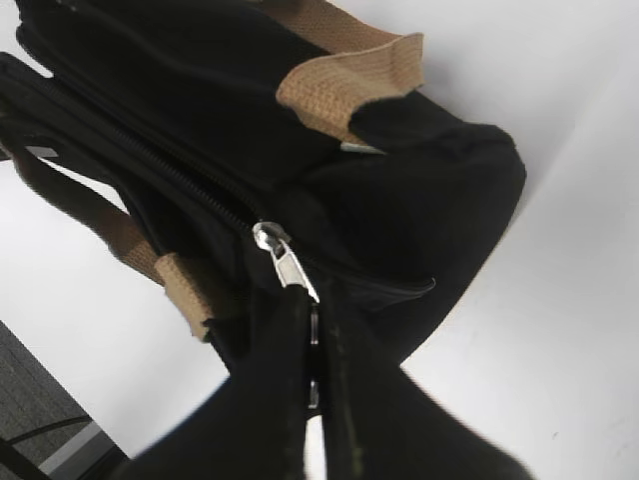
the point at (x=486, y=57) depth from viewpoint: 29.6 cm
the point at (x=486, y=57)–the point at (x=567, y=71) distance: 4.5 cm
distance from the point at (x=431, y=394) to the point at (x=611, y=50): 22.3 cm
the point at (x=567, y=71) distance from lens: 27.9 cm
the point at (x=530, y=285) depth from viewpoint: 28.5 cm
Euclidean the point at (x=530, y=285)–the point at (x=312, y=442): 18.0 cm
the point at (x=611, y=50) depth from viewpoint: 27.1 cm
